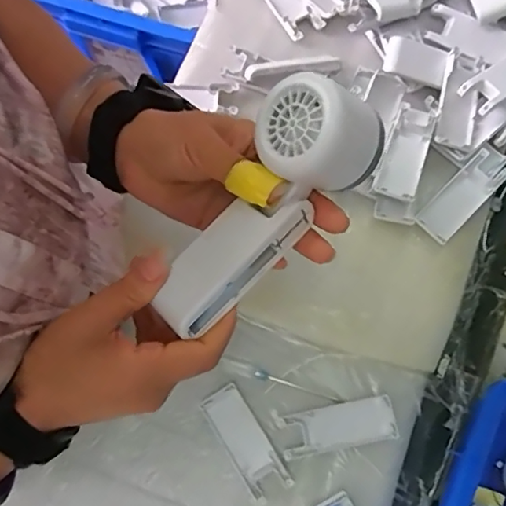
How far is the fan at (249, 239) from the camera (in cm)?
29.8
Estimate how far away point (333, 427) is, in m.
0.484
